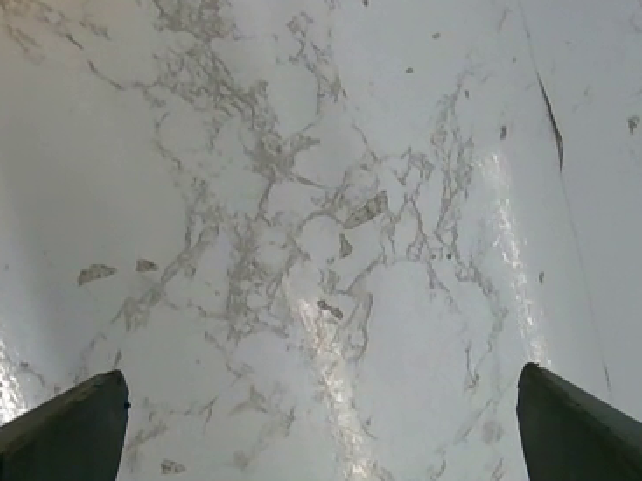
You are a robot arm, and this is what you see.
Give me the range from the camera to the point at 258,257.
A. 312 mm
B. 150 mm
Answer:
A.
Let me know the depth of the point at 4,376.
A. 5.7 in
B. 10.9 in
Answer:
B.
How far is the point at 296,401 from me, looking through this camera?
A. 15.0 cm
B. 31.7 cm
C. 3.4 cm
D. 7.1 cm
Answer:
B.
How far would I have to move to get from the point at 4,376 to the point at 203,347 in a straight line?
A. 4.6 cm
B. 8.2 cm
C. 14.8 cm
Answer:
B.
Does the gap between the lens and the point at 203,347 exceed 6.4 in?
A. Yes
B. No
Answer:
A.
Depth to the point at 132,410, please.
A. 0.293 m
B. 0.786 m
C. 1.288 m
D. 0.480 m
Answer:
A.
